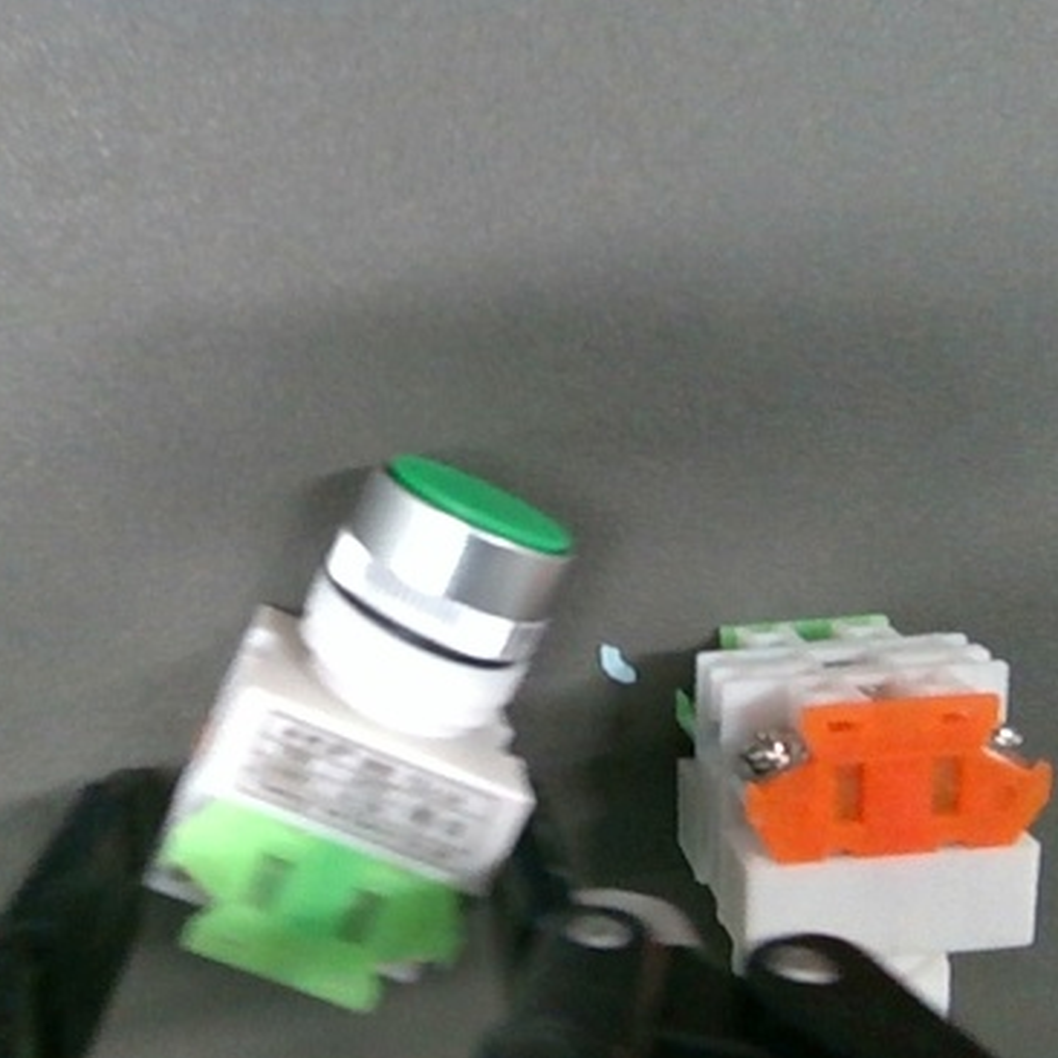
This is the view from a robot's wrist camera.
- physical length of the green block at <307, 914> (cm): 3.5
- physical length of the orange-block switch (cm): 3.6
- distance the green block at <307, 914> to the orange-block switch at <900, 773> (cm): 7.2
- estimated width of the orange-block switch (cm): 1.9
